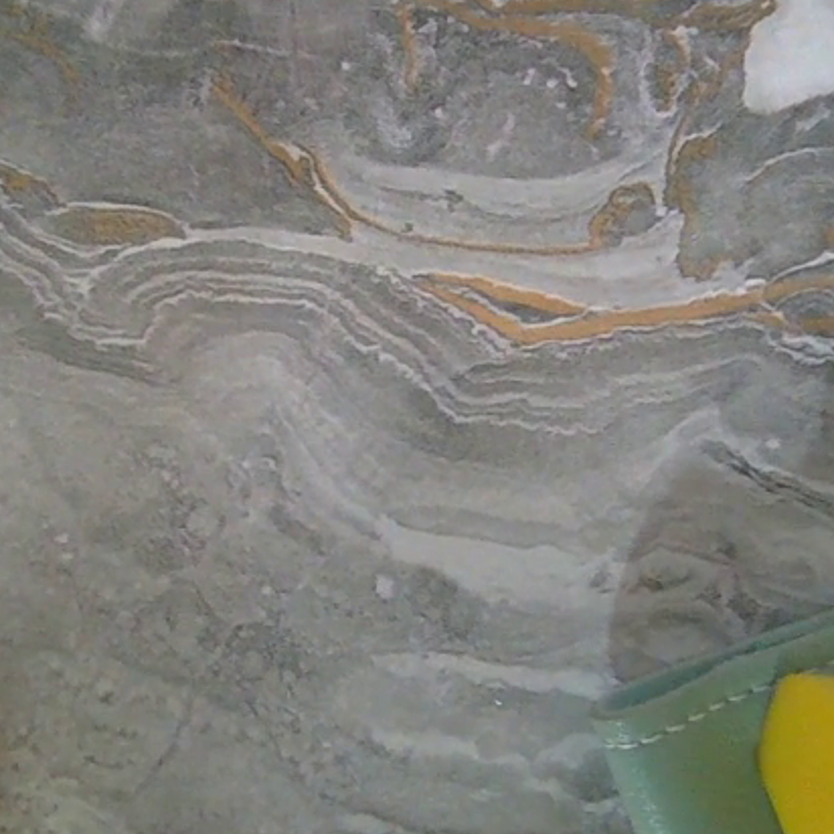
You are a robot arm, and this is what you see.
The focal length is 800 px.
Is the green wallet right of the gripper or left of it? Tell me briefly.
=> Easy: right.
Report the depth value at the green wallet. Tell me briefly.
=> Estimated at 92 mm.
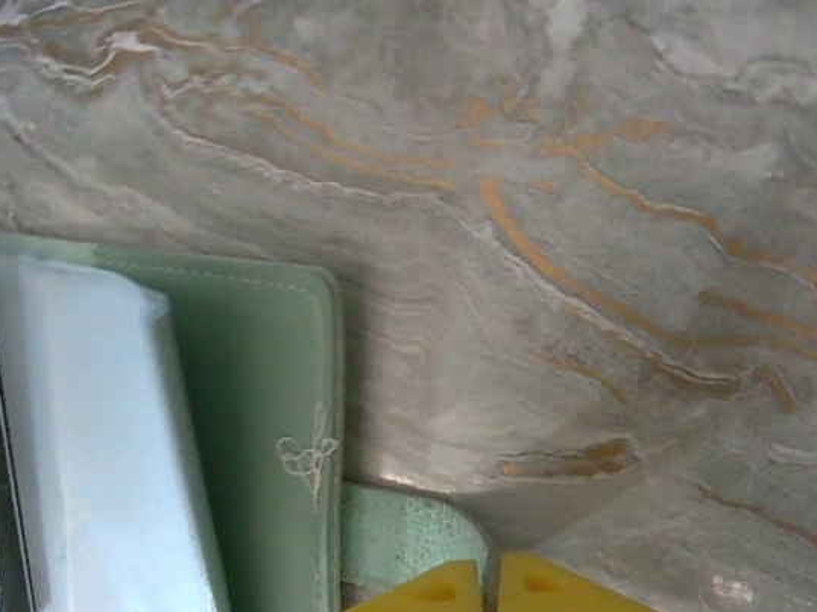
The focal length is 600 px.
Is the black credit card right of the gripper or left of it? Tell me briefly.
=> Easy: left.
Report the depth value at the black credit card. Tell me briefly.
=> Estimated at 136 mm.
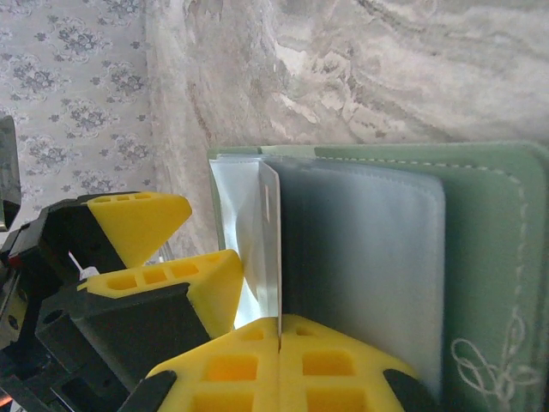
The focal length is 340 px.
Is the green wallet right of the gripper or left of it? Tell me briefly.
=> Easy: right.
Report the depth value at the green wallet. Tell me briefly.
=> Estimated at 51 mm.
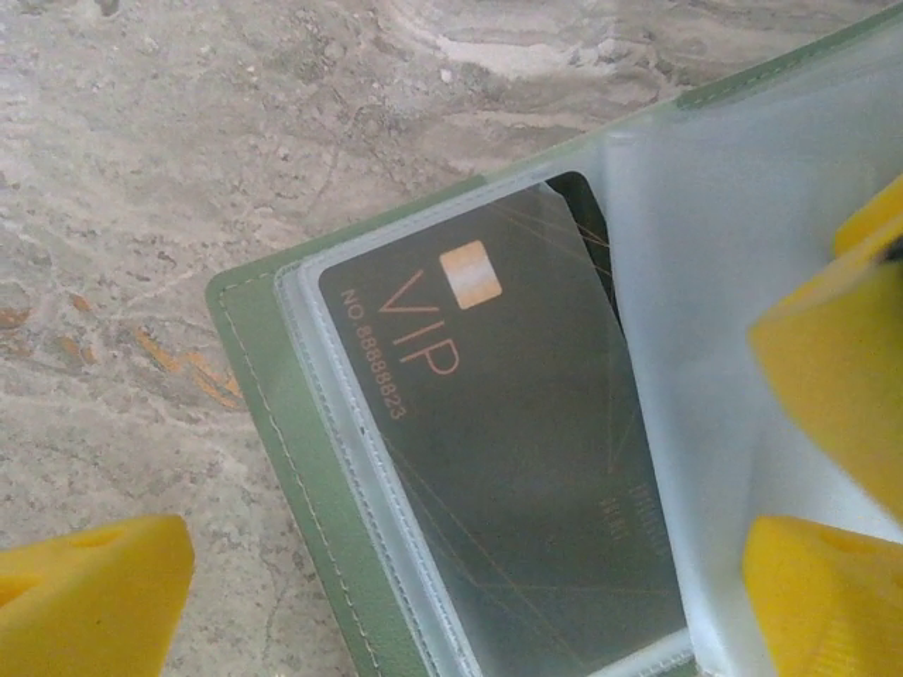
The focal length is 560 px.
Is the soft green stitched holder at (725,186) right of the gripper or left of it? Tell me briefly.
=> Easy: right.
Report the depth value at the soft green stitched holder. Tell me briefly.
=> Estimated at 106 mm.
